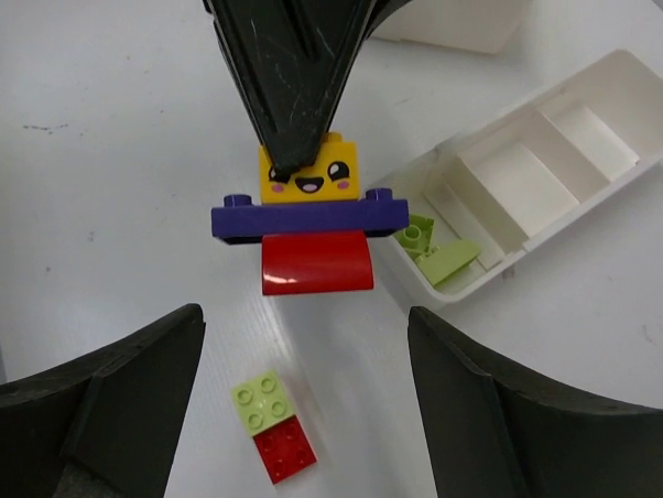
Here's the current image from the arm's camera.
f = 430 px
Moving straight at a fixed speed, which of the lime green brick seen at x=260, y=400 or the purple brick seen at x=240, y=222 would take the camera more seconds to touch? the lime green brick
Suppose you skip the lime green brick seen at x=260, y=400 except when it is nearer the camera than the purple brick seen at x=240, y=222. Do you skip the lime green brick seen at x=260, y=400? yes
